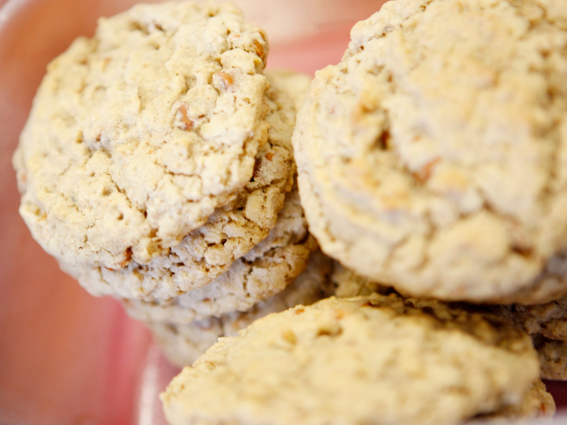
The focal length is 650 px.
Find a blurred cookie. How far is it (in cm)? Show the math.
Position in the image: (218, 227)
Edges: (124, 297), (294, 122)
Size in the image = √((294 − 124)² + (297 − 122)²) = 244 px
Physical size ≈ 6.3 cm
Distance from the camera = focal length × physical size ÷ size in the image = 650 × 6.3 ÷ 244 = 16.8 cm
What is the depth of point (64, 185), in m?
0.17
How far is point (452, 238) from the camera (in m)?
0.13
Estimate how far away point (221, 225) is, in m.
0.17
